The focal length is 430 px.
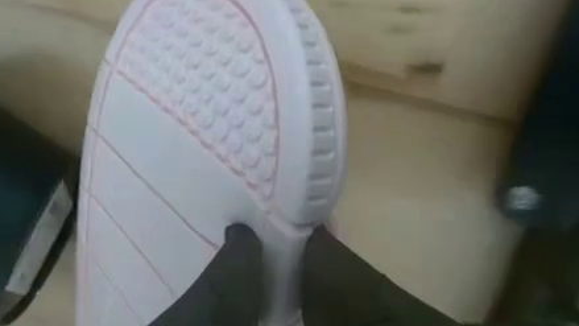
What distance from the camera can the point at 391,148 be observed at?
0.698ft

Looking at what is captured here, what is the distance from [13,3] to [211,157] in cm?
19.8

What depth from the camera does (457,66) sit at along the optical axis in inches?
7.97

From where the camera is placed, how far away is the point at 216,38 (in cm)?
11.1

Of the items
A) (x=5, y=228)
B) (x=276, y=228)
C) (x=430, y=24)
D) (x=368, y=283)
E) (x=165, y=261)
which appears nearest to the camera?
(x=368, y=283)

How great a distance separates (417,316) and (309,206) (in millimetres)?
36

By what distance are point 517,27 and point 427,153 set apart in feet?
0.214

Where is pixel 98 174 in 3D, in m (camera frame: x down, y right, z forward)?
(0.004, -0.072, 0.153)

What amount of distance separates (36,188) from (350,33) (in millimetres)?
156

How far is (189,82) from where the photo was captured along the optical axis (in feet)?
0.386

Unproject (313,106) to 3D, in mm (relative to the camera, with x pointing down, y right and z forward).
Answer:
(-12, 5, 93)

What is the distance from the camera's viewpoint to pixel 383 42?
0.672 ft

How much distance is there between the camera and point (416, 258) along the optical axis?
0.220 m

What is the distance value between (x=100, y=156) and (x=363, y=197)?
0.127m

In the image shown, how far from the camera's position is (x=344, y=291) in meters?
0.071

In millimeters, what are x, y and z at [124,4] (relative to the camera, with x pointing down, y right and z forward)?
(-84, -87, 217)

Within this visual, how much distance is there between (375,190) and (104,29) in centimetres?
16.6

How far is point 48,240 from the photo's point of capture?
17.4cm

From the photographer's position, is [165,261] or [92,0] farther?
[92,0]

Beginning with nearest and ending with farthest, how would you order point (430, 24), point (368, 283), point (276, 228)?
point (368, 283) → point (276, 228) → point (430, 24)

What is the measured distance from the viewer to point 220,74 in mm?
109

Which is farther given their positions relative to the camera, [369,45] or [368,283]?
[369,45]
